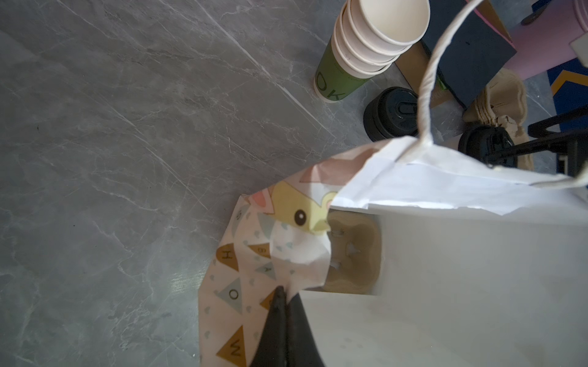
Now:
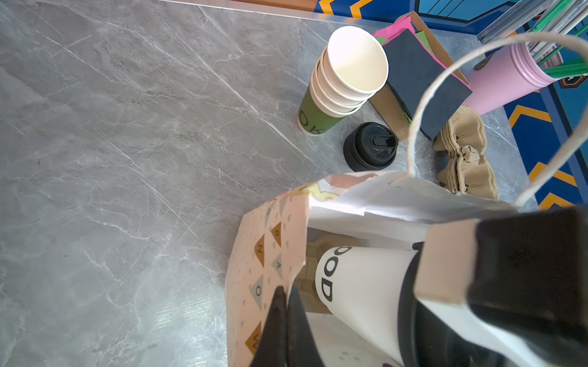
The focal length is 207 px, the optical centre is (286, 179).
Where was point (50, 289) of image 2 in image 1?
[61, 258]
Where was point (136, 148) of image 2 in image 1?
[139, 113]
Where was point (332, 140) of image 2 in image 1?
[352, 108]
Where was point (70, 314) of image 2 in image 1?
[84, 283]
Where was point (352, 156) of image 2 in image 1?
[373, 126]
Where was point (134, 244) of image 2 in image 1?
[142, 215]
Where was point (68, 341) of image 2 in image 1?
[84, 308]
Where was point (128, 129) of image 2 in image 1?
[129, 92]
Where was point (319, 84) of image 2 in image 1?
[344, 36]
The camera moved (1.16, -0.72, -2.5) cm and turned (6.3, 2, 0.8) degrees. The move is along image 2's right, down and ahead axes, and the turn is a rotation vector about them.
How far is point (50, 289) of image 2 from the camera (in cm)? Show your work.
Same point in image 1: (61, 258)
Lens distortion: small, but non-square pixels can throw off triangulation
Depth: about 26.2 cm
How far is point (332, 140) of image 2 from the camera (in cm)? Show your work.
Same point in image 1: (352, 108)
Lens distortion: small
With the camera's turn undone = (352, 108) rotated by (-6.3, -2, -0.8) degrees = (341, 132)
Disparity in x = 341 - 332 = 9 px, too small to triangulate
Depth: about 41.6 cm
